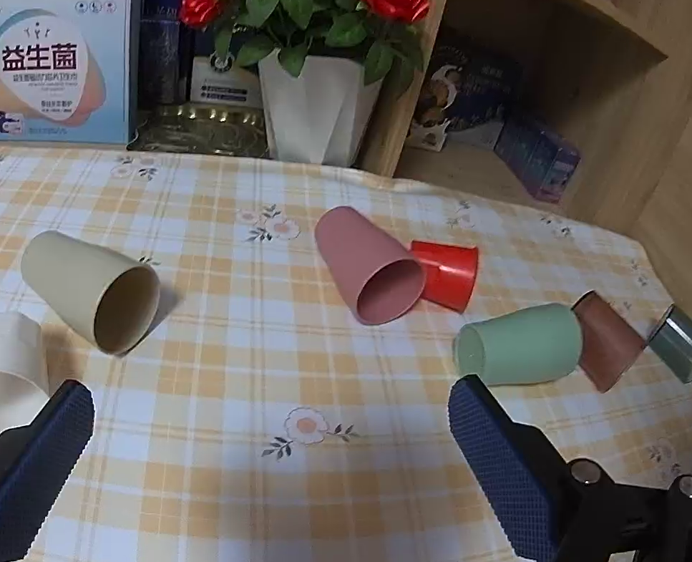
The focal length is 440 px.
the spot at (273, 517) camera depth: 25 centimetres
camera range to the rose pot at pixel (315, 115): 51 centimetres
estimated depth of the spot at (485, 268): 51 centimetres
yellow checked tablecloth position in the image: (272, 495)
